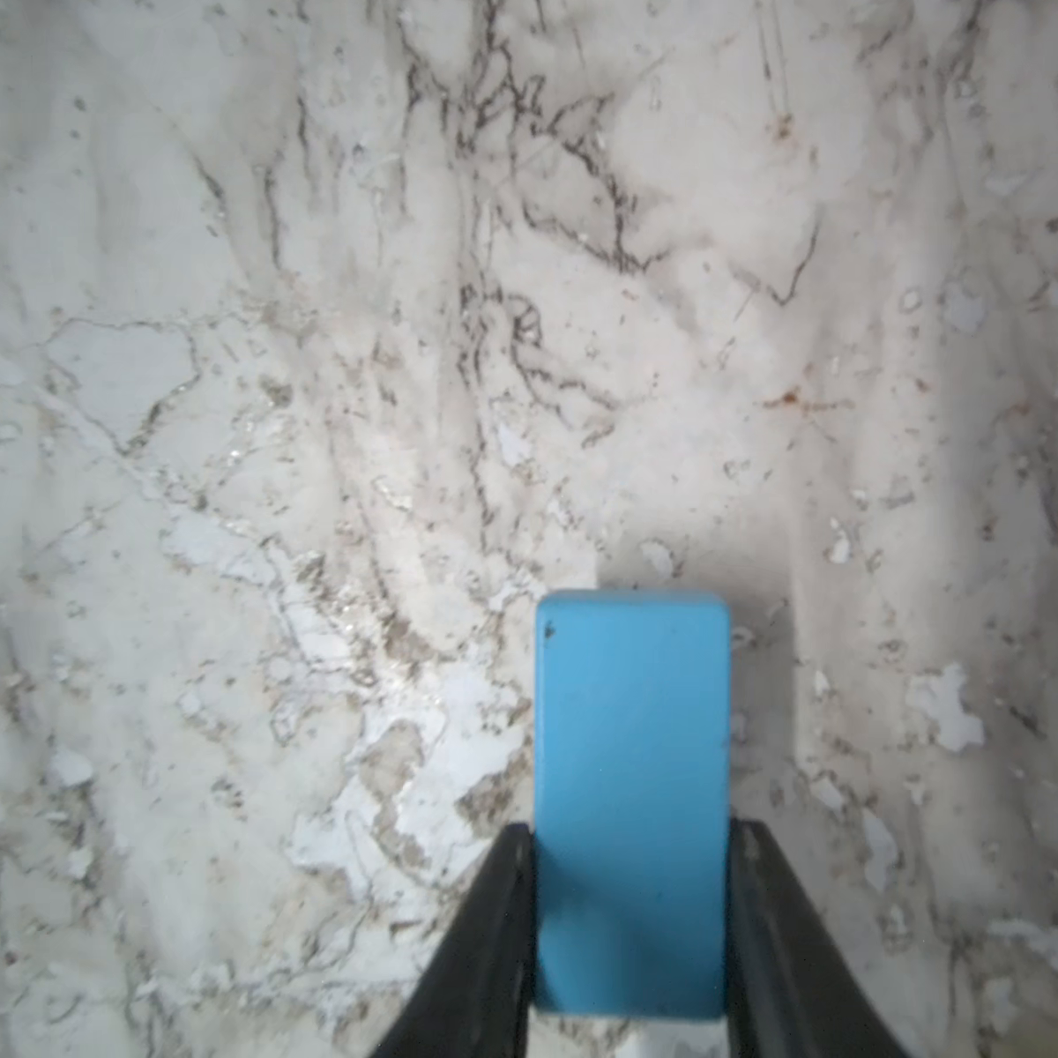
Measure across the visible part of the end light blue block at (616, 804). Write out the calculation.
Real size ≈ 2.8 cm
Edges: (535, 804), (727, 805)
Size in the image = √((727 - 535)² + (805 - 804)²) = 192 px
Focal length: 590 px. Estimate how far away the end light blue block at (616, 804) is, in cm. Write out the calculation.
Distance = focal length · real size / size in the image = 590 · 2.8 / 192 = 8.6 cm
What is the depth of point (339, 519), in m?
0.115
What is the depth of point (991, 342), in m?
0.106
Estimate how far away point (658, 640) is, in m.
0.085
